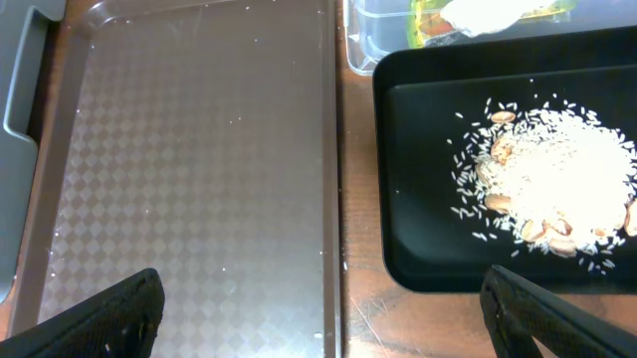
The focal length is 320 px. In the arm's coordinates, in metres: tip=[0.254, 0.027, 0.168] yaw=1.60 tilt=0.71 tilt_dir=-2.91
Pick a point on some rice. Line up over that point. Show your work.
Rice: pixel (557, 183)
Where the gripper would land: (353, 276)
Error right in the image ≈ 0.161 m
Error up in the image ≈ 0.072 m
Image right, in the arm's axes = (cos(yaw), sin(yaw)) = (cos(1.60), sin(1.60)) = (-0.029, 1.000)
Image up, in the arm's axes = (-sin(yaw), cos(yaw)) = (-1.000, -0.029)
Move = error right · image right + error up · image up = 0.161 · (-0.029, 1.000) + 0.072 · (-1.000, -0.029) = (-0.077, 0.159) m
Target = tip + move = (0.254, 0.027) + (-0.077, 0.159) = (0.177, 0.186) m
Distance to move = √((-0.077)² + 0.159²) = 0.177 m
Already lined up (within 0.02 m)? 0.177 ≥ 0.02, so no
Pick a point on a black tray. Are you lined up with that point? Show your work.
Black tray: pixel (418, 200)
Where the gripper would land: (353, 276)
Error right in the image ≈ 0.055 m
Error up in the image ≈ 0.061 m
Image right, in the arm's axes = (cos(yaw), sin(yaw)) = (cos(1.60), sin(1.60)) = (-0.029, 1.000)
Image up, in the arm's axes = (-sin(yaw), cos(yaw)) = (-1.000, -0.029)
Move = error right · image right + error up · image up = 0.055 · (-0.029, 1.000) + 0.061 · (-1.000, -0.029) = (-0.063, 0.053) m
Target = tip + move = (0.254, 0.027) + (-0.063, 0.053) = (0.191, 0.080) m
Distance to move = √((-0.063)² + 0.053²) = 0.082 m
Lined up (within 0.02 m)? 0.082 ≥ 0.02, so no
